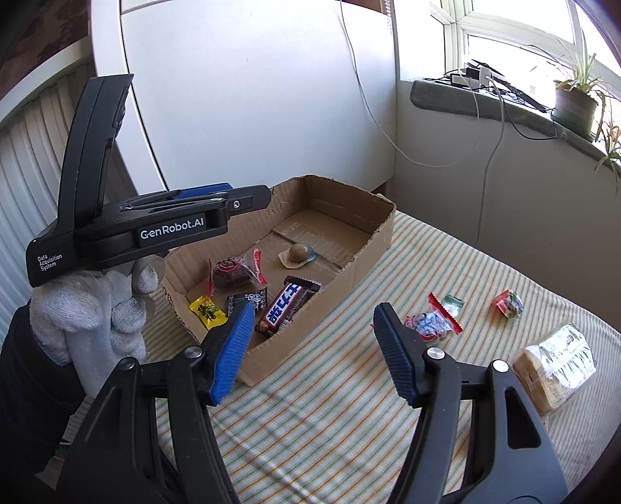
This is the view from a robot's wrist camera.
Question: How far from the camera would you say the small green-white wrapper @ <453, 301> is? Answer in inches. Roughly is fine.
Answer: Approximately 9 inches.

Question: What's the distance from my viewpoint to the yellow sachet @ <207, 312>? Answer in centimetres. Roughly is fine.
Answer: Approximately 24 centimetres.

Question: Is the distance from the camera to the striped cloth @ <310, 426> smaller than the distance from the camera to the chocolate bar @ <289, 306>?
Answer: Yes.

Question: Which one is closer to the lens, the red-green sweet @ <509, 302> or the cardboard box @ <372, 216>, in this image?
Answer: The red-green sweet.

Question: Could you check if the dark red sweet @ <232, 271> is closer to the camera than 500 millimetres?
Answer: Yes.

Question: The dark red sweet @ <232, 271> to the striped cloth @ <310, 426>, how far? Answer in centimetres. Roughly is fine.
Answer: Approximately 18 centimetres.

